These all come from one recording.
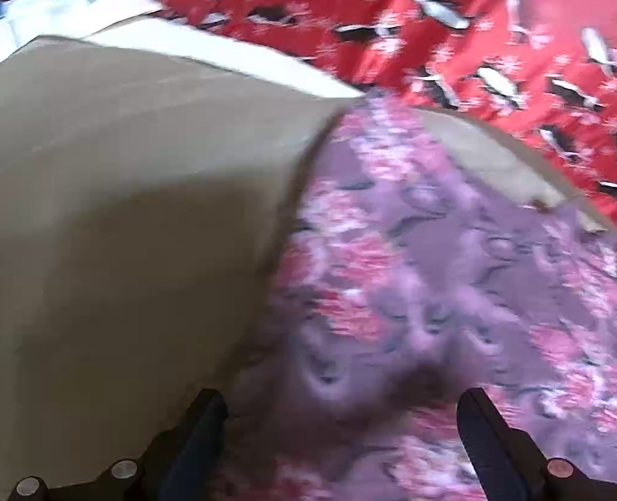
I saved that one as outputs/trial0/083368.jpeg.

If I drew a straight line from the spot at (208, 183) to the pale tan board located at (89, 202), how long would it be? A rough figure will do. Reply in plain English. I'd say 5 cm.
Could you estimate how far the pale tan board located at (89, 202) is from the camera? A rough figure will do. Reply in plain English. Depth: 14 cm.
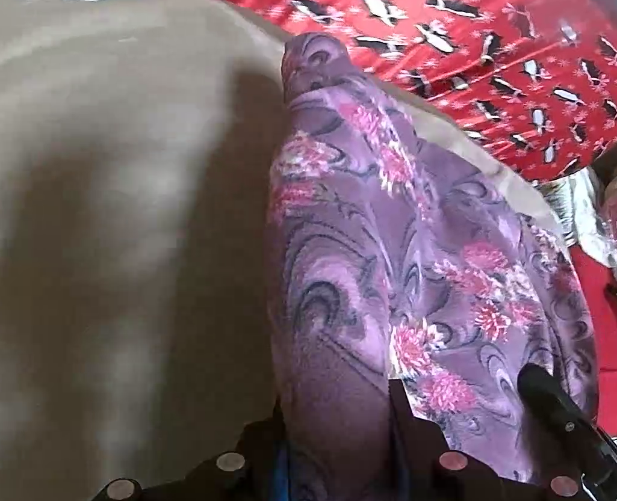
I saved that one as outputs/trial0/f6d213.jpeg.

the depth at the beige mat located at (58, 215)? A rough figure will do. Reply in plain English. I'd estimate 19 cm.
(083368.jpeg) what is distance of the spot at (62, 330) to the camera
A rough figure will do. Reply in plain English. The spot at (62, 330) sits about 11 cm away.
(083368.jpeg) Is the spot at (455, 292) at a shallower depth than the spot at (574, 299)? Yes.
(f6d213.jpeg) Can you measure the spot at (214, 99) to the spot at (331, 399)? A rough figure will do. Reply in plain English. Roughly 25 cm.
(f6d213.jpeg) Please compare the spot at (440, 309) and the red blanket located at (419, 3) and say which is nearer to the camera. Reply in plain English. Closer: the spot at (440, 309)
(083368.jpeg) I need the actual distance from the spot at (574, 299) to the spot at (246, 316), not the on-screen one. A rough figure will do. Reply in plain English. Roughly 17 cm.
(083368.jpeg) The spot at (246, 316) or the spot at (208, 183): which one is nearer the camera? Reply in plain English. That's the spot at (246, 316).
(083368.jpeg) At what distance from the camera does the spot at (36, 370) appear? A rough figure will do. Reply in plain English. Depth: 10 cm.
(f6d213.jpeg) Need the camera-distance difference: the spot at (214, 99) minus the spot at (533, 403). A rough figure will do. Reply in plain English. My estimate is 11 cm.
